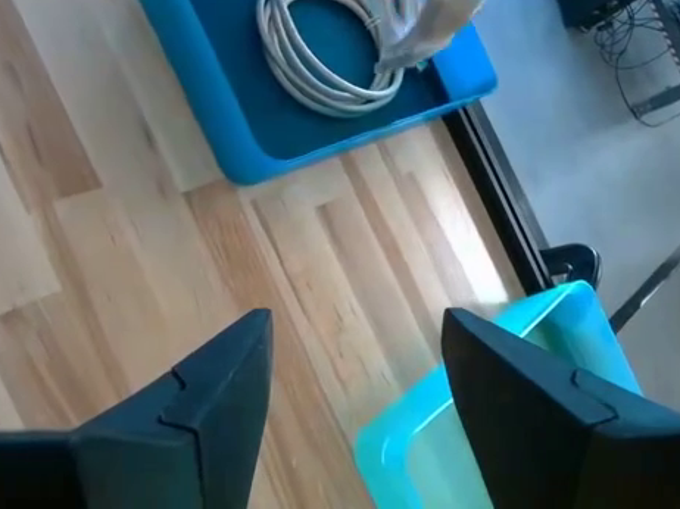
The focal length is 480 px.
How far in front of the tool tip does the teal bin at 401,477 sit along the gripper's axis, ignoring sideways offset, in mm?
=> 124 mm
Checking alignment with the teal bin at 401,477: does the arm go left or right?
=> Right
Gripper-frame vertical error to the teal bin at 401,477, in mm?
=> 177 mm down
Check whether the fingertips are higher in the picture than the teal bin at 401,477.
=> Yes
